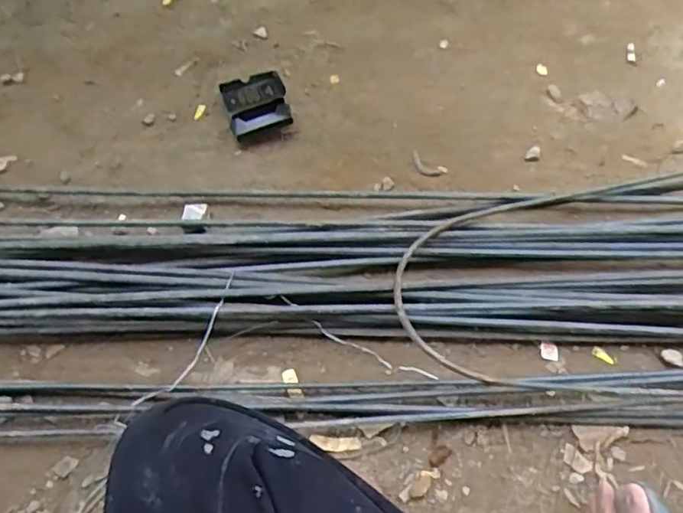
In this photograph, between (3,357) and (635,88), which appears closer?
(3,357)

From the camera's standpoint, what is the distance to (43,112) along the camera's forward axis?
2.948ft

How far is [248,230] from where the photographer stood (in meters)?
0.78

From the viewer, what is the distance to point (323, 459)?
1.625 feet

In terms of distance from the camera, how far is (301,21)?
3.311ft

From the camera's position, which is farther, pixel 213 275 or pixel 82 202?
pixel 82 202

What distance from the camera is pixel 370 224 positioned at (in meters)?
0.79

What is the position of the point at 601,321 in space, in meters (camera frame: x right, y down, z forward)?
(0.308, 0.078, 0.716)

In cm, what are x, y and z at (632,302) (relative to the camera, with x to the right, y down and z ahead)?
(34.5, 5.5, 71.5)

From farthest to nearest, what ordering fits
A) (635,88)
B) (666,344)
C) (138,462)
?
(635,88) → (666,344) → (138,462)

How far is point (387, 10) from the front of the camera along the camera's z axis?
1.02 m

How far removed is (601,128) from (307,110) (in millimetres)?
441

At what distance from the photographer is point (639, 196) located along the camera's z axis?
2.742 feet

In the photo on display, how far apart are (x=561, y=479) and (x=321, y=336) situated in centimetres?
30.4

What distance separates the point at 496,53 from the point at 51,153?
2.271 feet

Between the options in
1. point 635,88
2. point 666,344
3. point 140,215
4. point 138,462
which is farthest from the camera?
point 635,88

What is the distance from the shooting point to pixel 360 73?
3.101ft

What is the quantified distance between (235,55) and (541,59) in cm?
48.6

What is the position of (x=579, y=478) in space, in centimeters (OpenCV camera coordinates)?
(25.2, 23.4, 63.9)

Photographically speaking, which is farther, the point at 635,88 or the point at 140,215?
the point at 635,88

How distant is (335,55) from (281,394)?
21.88 inches

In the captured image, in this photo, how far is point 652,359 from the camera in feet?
2.33

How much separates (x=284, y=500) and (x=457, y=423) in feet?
0.94
